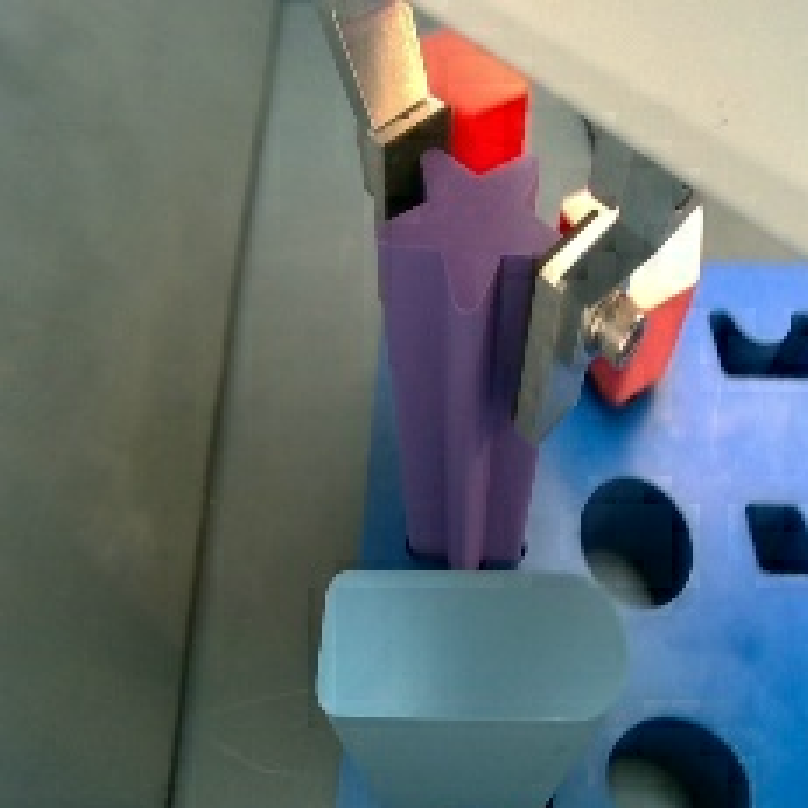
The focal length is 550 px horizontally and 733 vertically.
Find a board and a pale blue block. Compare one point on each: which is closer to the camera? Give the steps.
Board: at (781, 456), depth ≈ 22.4 cm
Pale blue block: at (466, 687), depth ≈ 9.0 cm
Compare the depths: 9.0 < 22.4
Closer to the camera: pale blue block
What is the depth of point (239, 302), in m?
0.34
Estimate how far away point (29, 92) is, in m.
0.27
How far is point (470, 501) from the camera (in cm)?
16.1
